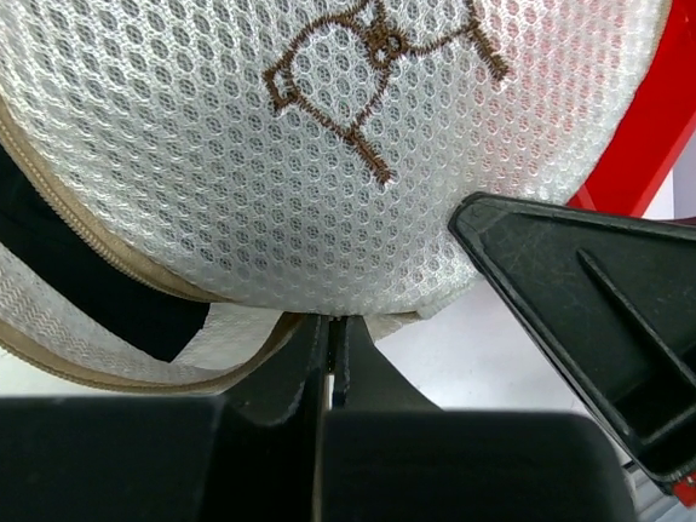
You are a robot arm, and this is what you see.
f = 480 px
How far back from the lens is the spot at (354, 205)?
About 4.6 inches

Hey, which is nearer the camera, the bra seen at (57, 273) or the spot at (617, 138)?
The bra seen at (57, 273)

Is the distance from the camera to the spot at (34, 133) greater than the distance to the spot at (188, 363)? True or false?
False

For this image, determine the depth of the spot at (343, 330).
About 4.7 inches

